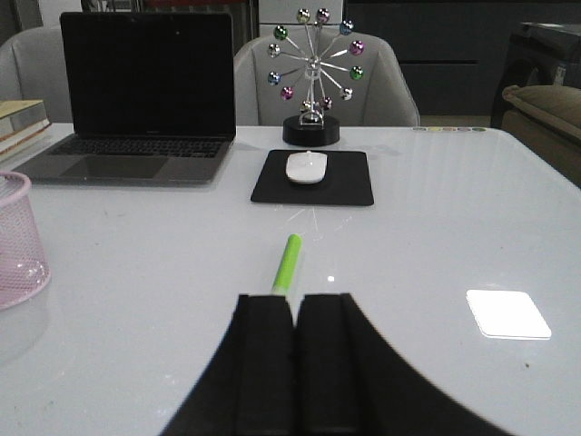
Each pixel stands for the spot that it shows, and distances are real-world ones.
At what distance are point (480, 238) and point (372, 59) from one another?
618 mm

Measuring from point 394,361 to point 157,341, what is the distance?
31.6 cm

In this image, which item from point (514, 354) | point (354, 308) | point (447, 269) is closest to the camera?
point (354, 308)

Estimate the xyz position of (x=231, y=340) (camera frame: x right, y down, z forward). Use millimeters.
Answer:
(-12, 28, 95)

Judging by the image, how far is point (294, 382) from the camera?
3.39 inches

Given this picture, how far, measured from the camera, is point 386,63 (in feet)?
3.238

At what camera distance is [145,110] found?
81.4 cm

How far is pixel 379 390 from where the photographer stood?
7.8 centimetres

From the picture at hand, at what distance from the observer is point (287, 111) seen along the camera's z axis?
1.023 m

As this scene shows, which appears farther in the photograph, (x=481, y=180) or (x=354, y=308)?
(x=481, y=180)

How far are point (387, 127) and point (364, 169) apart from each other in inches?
9.30

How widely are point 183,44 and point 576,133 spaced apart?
1.066 meters

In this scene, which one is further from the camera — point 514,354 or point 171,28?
point 171,28

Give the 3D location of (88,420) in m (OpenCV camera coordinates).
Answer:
(-0.133, 0.142, 0.301)

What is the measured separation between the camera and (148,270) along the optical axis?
0.454 metres

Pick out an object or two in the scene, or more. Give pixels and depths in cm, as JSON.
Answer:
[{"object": "green marker", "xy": [287, 262], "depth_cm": 44.5}]

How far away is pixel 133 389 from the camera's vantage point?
32.3 centimetres

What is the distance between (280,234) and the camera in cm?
51.5
